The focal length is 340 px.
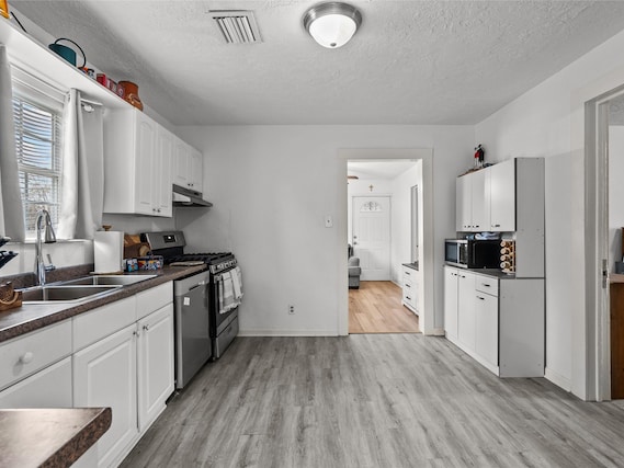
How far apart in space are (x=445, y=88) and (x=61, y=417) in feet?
11.0

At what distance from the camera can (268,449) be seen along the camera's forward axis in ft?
6.38

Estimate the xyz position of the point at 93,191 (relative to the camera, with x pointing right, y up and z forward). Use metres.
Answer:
(-1.56, 0.31, 2.47)

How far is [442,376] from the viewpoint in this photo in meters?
2.89

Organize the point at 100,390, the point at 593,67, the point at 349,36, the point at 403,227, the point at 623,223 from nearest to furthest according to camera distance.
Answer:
the point at 100,390
the point at 349,36
the point at 593,67
the point at 623,223
the point at 403,227

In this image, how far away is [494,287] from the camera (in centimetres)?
293

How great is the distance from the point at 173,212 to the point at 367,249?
533cm

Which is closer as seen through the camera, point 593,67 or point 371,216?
point 593,67

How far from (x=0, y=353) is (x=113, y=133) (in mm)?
1924

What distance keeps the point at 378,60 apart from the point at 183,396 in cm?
290

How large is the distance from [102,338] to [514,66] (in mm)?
3277

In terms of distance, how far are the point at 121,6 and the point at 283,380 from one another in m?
2.78

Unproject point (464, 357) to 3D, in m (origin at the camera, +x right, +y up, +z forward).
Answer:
(1.49, -1.21, 3.32)

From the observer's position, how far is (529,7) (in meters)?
1.92

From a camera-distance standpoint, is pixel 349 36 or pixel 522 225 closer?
pixel 349 36

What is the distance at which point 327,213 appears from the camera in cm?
407

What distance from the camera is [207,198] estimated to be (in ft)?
13.5

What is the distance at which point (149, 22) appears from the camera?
2064mm

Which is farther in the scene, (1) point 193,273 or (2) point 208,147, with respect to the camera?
(2) point 208,147

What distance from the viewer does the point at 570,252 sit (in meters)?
2.61

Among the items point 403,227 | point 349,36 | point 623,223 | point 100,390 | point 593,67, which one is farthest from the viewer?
point 403,227

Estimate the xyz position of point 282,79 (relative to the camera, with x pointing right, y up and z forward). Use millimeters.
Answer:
(-243, 1282, 2835)

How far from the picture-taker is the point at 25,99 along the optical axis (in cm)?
204
